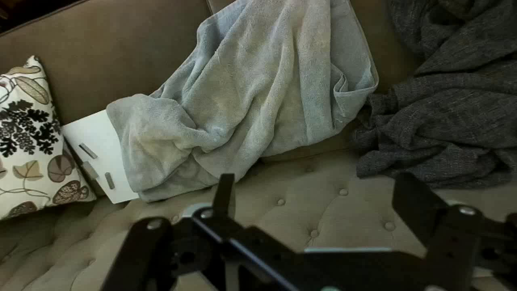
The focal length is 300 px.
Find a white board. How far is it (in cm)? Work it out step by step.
Pixel: (108, 150)
Edge pixels: (82, 118), (123, 202)
Span in the image = √((123 − 82)² + (202 − 118)²) = 93 px
Physical span ≈ 29.8 cm
Distance from the camera = focal length × physical span / span in the image = 300 × 29.8 / 93 = 96.1 cm
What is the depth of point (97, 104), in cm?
85.9
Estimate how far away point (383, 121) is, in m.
0.692
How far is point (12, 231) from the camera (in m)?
1.035
